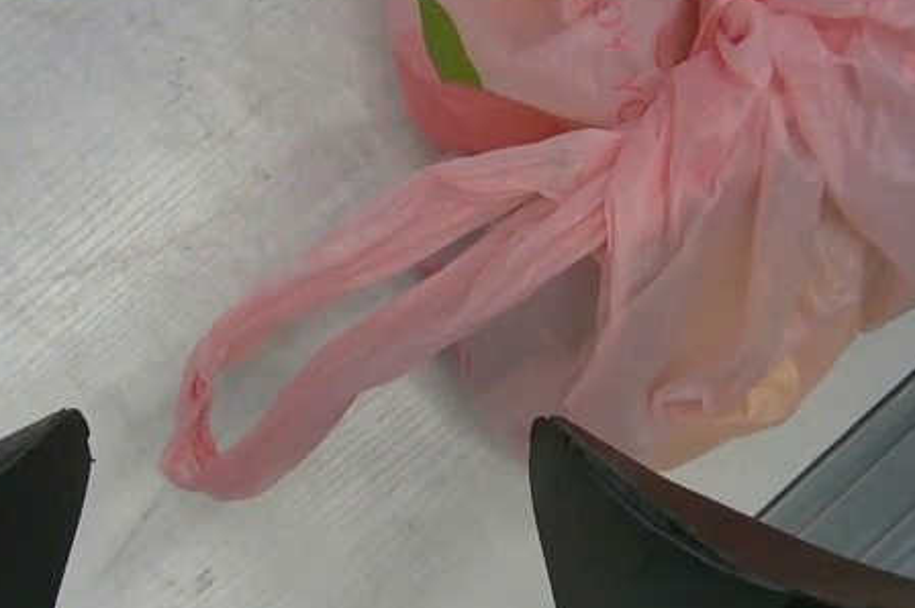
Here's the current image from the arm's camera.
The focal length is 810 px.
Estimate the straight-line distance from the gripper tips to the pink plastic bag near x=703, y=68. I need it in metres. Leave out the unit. 0.136
